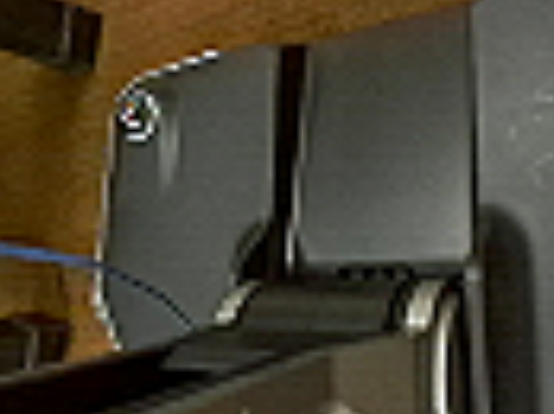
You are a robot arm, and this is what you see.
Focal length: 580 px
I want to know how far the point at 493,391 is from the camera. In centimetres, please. 38.8 cm.
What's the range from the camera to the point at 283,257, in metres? The point at 283,257 sits about 0.547 m away.
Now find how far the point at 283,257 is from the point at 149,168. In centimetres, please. I'd say 19.3 cm.
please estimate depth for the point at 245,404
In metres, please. Approximately 0.238 m.
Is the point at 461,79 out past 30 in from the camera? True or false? false
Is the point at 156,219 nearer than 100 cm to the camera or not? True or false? true
